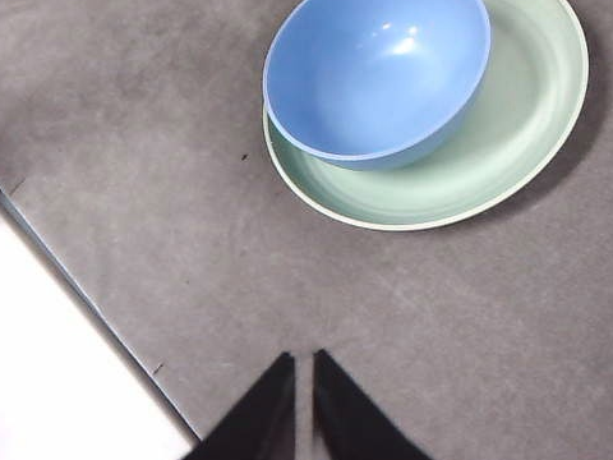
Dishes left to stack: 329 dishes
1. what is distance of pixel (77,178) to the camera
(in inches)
From the viewpoint of this photo, pixel (77,178) is 18.2 inches away.
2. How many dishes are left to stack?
There are 329 dishes left to stack.
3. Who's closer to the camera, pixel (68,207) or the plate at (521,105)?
Of pixel (68,207) and the plate at (521,105), the shallower in depth is the plate at (521,105).
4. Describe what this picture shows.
A blue bowl rests tilted in a pale green dish on a grey surface, with dark gripper fingers at the bottom edge.
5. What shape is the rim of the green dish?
The rim of the green dish is round.
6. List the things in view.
Blue bowl, pale green dish, grey surface, dark gripper fingers
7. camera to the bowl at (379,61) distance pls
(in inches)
The bowl at (379,61) appears at a camera distance of 15.5 inches.
